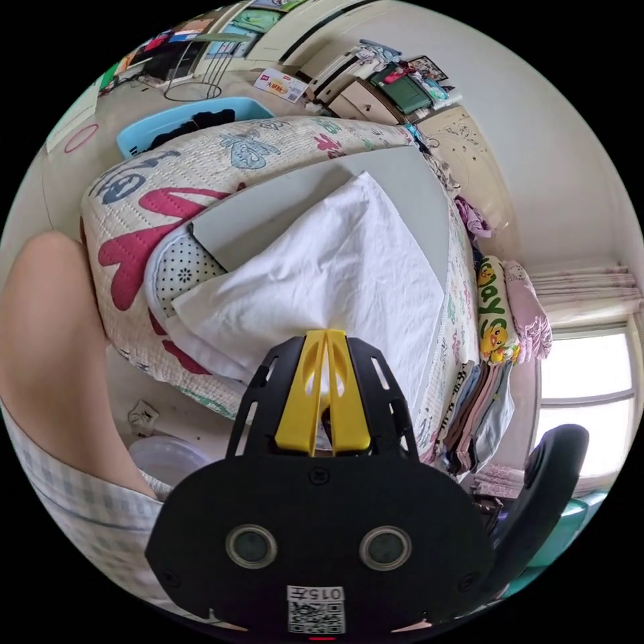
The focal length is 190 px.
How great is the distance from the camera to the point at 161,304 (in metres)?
0.105

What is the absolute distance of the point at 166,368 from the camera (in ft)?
0.476

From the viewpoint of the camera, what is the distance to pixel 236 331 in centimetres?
12.4

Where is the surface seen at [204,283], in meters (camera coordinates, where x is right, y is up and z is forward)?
(-0.084, 0.031, 0.114)

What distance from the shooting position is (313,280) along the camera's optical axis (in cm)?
17.4

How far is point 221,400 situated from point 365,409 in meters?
0.183

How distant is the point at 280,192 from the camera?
163 millimetres

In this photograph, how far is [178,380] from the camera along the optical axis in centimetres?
16.1

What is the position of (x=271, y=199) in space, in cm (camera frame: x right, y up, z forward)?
(-5.2, 12.6, 15.6)

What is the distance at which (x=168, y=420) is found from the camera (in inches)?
16.09

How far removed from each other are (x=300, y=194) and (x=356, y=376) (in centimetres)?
19.9

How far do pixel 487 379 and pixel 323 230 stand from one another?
2.450 ft

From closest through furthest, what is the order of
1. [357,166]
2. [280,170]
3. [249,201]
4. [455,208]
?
[249,201] → [280,170] → [357,166] → [455,208]

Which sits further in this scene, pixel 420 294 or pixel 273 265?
pixel 420 294

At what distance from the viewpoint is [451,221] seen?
885 millimetres

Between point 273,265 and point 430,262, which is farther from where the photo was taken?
point 430,262

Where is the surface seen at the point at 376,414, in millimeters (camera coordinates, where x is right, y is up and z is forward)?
(21, -35, 70)

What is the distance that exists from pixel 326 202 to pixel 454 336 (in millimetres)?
610

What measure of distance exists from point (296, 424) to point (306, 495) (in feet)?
0.095

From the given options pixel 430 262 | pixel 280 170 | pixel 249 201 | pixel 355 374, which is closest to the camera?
pixel 355 374

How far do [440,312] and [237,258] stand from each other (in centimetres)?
45.1

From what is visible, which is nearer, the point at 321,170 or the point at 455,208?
the point at 321,170

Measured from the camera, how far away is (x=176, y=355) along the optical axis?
0.135 m
